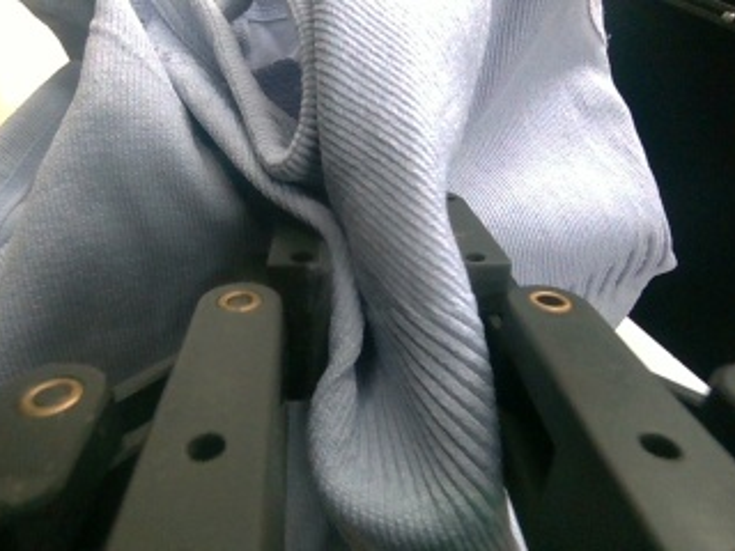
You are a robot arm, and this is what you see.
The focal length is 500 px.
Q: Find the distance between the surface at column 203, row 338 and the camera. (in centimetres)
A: 7.0 cm
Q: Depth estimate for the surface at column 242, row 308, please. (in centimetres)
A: 7.7 cm
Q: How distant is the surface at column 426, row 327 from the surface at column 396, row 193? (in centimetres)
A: 2.2 cm
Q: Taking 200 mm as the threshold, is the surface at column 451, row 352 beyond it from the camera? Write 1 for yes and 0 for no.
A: 0
